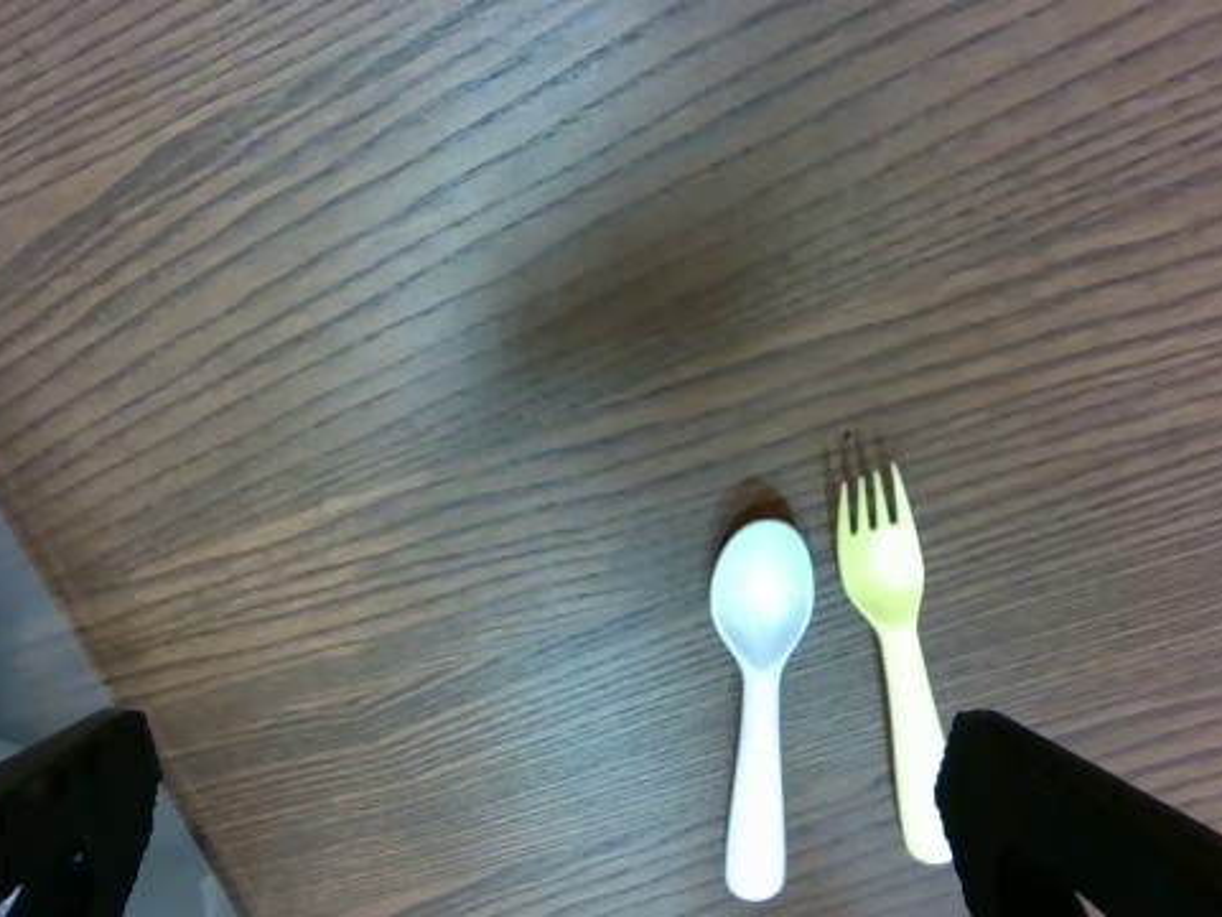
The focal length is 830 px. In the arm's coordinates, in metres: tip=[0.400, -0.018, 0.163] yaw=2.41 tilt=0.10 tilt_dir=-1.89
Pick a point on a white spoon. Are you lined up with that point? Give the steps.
White spoon: pixel (765, 564)
Spot straight below the gripper: (560, 385)
Offset right in the picture: about 0.065 m
Offset up in the picture: about -0.053 m
Picture right, in the arm's axes = (cos(yaw), sin(yaw)) = (cos(2.41), sin(2.41)) = (-0.744, 0.668)
Picture up, in the arm's axes = (-sin(yaw), cos(yaw)) = (-0.668, -0.744)
Move = offset right * picture right + offset up * picture up = 0.065 * (-0.744, 0.668) + (-0.053) * (-0.668, -0.744) = (-0.013, 0.083) m
Goal = tip + move = (0.400, -0.018) + (-0.013, 0.083) = (0.387, 0.065) m
Distance to move = sqrt((-0.013)^2 + 0.083^2) = 0.084 m
Lined up (within 0.02 m)? 0.084 >= 0.02, so no
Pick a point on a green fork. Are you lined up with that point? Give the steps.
Green fork: pixel (879, 546)
Spot straight below the gripper: (560, 385)
Offset right in the picture: about 0.101 m
Offset up in the picture: about -0.048 m
Picture right, in the arm's axes = (cos(yaw), sin(yaw)) = (cos(2.41), sin(2.41)) = (-0.744, 0.668)
Picture up, in the arm's axes = (-sin(yaw), cos(yaw)) = (-0.668, -0.744)
Move = offset right * picture right + offset up * picture up = 0.101 * (-0.744, 0.668) + (-0.048) * (-0.668, -0.744) = (-0.043, 0.103) m
Goal = tip + move = (0.400, -0.018) + (-0.043, 0.103) = (0.357, 0.085) m
Distance to move = sqrt((-0.043)^2 + 0.103^2) = 0.112 m
Lined up (within 0.02 m)? 0.112 >= 0.02, so no
